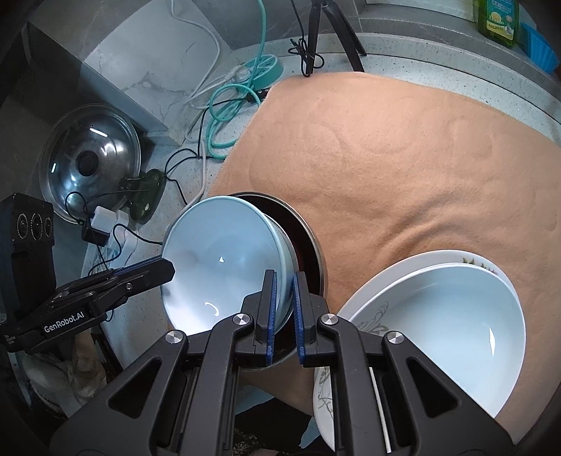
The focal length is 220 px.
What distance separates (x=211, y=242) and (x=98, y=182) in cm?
46.2

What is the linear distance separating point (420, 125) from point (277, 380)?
319 mm

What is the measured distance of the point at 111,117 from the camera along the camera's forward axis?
1.247ft

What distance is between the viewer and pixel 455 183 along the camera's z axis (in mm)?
159

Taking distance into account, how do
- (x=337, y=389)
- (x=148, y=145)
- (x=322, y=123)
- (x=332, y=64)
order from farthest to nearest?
(x=148, y=145) → (x=332, y=64) → (x=322, y=123) → (x=337, y=389)

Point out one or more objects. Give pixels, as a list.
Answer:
- glass pot lid (91, 168)

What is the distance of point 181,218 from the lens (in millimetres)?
151

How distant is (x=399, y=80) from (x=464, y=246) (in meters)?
0.23

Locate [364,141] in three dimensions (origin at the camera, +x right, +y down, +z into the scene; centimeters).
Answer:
(9.2, -9.3, 21.4)

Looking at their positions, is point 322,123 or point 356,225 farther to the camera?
point 322,123

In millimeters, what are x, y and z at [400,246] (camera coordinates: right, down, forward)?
(104, 18, 169)

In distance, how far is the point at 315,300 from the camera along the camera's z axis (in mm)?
91

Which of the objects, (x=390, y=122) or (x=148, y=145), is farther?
(x=148, y=145)

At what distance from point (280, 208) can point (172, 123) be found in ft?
1.34

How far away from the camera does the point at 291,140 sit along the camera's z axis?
0.26 meters

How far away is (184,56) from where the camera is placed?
0.34 metres

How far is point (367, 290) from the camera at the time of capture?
0.480ft

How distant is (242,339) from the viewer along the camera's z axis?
0.226 feet
